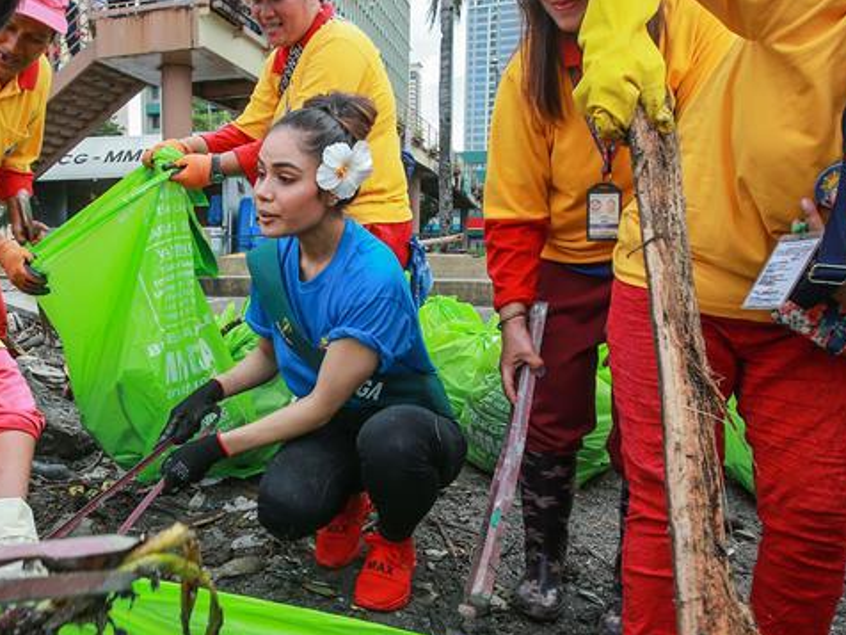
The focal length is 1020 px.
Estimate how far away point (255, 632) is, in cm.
146.1
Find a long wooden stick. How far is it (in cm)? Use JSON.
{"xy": [505, 479], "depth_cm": 193.5}
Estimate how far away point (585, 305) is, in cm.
209.5
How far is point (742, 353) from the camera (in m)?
1.615
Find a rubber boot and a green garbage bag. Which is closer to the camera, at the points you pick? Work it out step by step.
Rubber boot: pixel (544, 532), depth: about 215.5 cm
Green garbage bag: pixel (137, 317), depth: about 257.2 cm
Depths: 215.5 < 257.2
Closer to the camera: rubber boot
